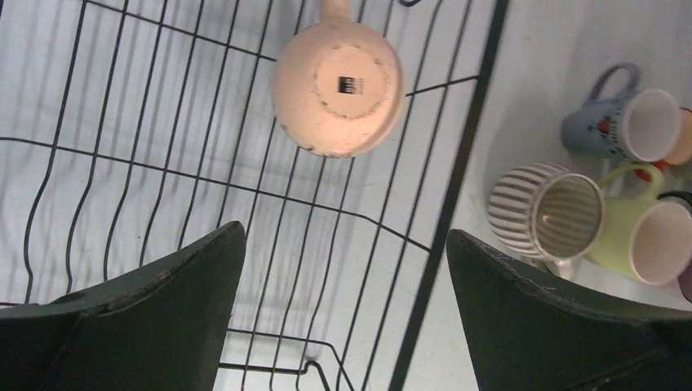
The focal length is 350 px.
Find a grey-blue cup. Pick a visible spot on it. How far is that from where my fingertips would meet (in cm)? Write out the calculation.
Where the fingertips would meet: pixel (344, 238), depth ≈ 14.9 cm
Grey-blue cup: pixel (623, 126), depth ≈ 32.5 cm
Ahead = object depth - fingertip depth = 32.5 - 14.9 = 17.6 cm
Right of the fingertips ≈ 26.0 cm
Down from the fingertips ≈ -8.4 cm
Total distance = sqrt(ahead^2 + right^2 + down^2) = sqrt(17.6^2 + 26.0^2 + (-8.4)^2) = 32.5 cm
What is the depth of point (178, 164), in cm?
31.5
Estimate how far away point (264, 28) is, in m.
0.319
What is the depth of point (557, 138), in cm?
41.0
